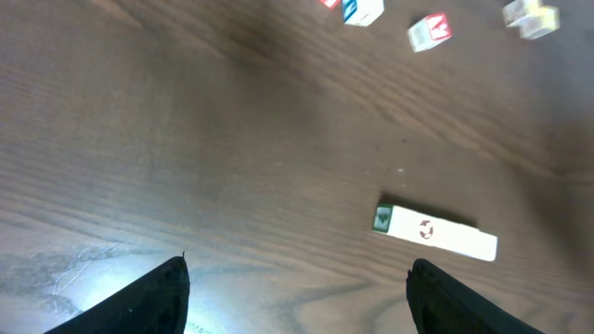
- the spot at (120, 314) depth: 6.1cm.
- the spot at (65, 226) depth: 22.9cm.
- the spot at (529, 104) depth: 43.3cm.
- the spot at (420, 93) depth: 36.3cm.
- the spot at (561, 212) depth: 44.3cm.
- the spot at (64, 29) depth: 23.8cm.
